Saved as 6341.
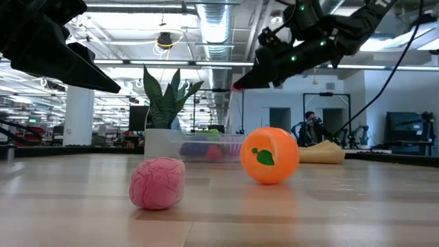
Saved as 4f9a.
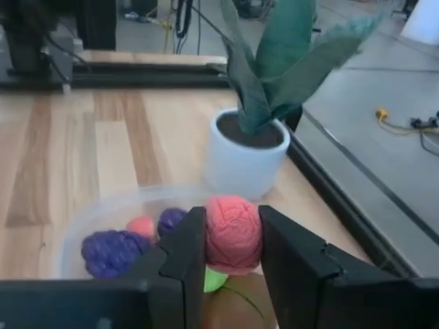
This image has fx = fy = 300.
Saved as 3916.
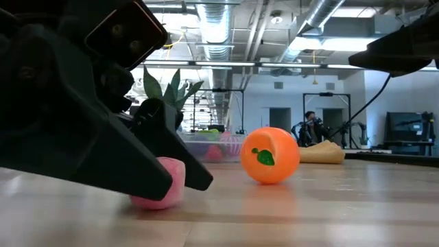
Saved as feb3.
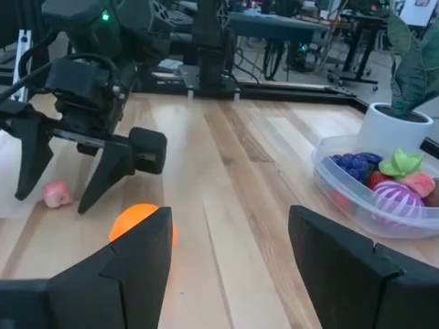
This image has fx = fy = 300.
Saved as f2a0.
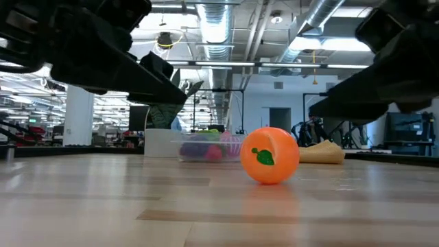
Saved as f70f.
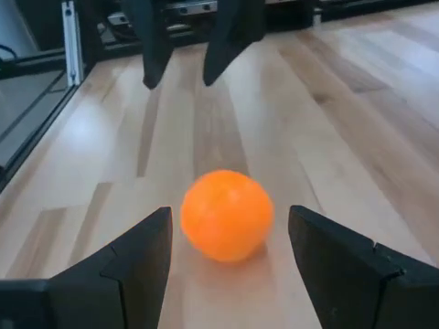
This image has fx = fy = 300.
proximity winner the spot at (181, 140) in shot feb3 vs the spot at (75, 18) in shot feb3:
The spot at (75, 18) in shot feb3.
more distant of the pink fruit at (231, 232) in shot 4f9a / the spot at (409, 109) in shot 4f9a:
The spot at (409, 109) in shot 4f9a.
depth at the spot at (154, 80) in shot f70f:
0.22 metres.
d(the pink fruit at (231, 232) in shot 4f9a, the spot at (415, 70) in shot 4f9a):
5.04 metres.
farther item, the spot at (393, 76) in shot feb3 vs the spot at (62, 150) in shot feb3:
The spot at (393, 76) in shot feb3.
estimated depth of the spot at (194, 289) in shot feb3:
0.24 metres.
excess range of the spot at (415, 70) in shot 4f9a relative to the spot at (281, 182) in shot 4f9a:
3.77 metres.
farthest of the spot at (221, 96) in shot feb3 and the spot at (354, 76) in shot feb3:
The spot at (354, 76) in shot feb3.
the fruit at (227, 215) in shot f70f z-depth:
0.15 metres.
